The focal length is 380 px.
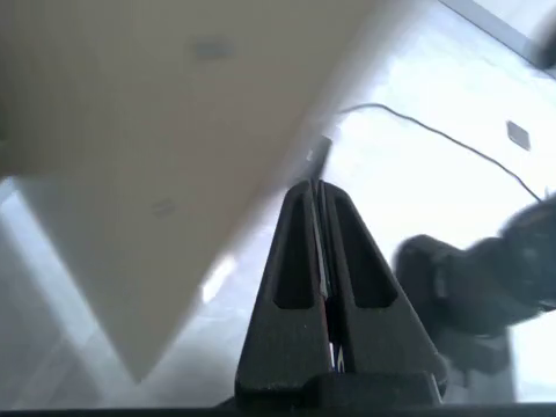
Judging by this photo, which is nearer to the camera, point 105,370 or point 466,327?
point 466,327

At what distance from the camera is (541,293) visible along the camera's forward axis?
0.30m

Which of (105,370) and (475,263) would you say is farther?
(105,370)

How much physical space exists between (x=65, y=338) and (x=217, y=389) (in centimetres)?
28.7

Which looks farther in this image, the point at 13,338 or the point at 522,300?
the point at 13,338

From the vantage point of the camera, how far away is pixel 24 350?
0.62 metres

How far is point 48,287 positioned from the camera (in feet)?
2.24

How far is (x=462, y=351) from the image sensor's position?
36.7cm

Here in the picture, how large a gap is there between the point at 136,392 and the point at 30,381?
0.16 metres

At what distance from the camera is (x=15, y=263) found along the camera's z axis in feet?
2.21

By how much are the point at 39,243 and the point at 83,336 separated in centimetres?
19.0

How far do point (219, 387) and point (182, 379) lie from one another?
0.239ft

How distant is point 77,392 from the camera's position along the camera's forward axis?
0.63 meters

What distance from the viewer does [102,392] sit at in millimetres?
648

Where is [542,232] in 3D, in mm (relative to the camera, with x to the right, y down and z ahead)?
(212, 19, 295)

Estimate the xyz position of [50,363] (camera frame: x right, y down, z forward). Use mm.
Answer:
(-379, 258, 634)

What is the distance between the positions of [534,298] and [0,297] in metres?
0.76

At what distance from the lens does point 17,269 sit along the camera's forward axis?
673 millimetres

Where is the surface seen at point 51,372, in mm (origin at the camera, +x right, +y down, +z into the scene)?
(-374, 271, 629)

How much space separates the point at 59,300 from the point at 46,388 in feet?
0.47

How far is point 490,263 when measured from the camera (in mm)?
339
